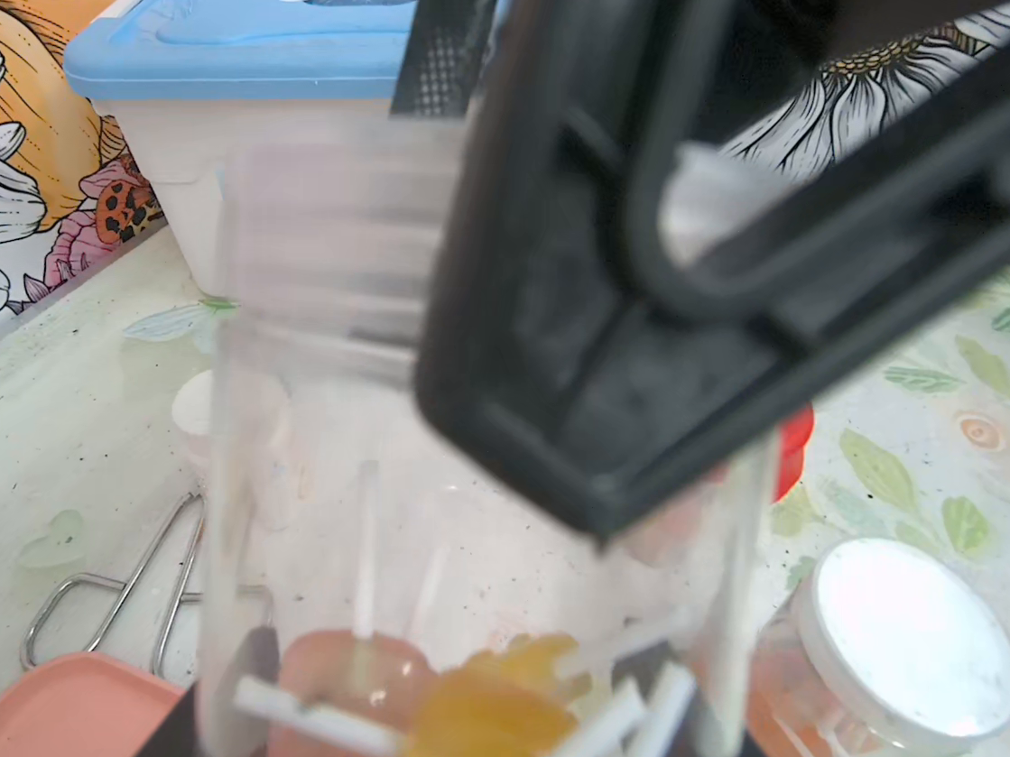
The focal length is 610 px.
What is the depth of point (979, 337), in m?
0.439
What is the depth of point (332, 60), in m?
0.341
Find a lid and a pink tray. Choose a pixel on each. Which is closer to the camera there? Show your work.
Lid: pixel (906, 643), depth: about 17.7 cm
Pink tray: pixel (69, 723), depth: about 27.3 cm
Depths: 17.7 < 27.3
Closer: lid
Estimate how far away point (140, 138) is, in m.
0.380
